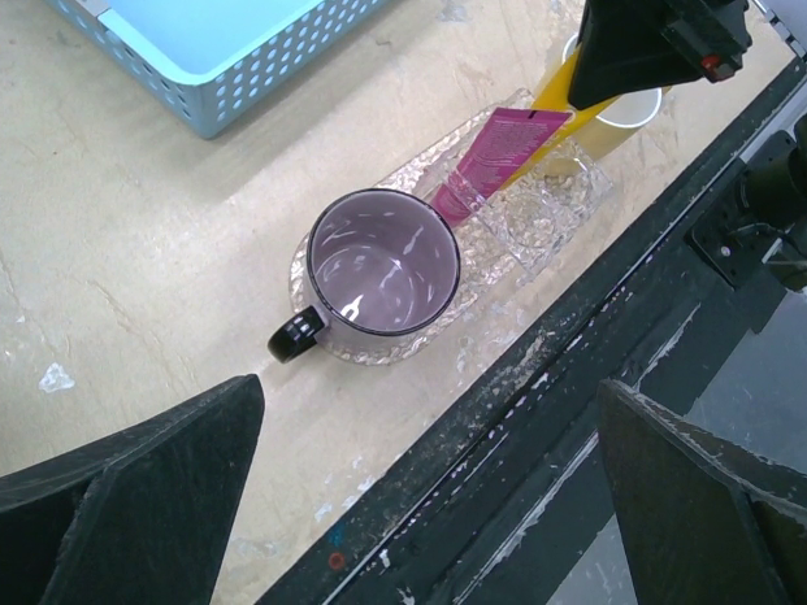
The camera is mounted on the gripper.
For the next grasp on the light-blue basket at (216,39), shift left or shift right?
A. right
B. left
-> B
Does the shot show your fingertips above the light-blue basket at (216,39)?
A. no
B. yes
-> A
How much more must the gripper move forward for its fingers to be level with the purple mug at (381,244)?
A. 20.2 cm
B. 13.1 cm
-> A
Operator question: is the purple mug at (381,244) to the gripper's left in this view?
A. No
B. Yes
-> B
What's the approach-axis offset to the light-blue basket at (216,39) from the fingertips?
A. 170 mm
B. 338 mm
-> B
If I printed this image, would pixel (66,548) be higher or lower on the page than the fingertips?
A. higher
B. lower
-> B
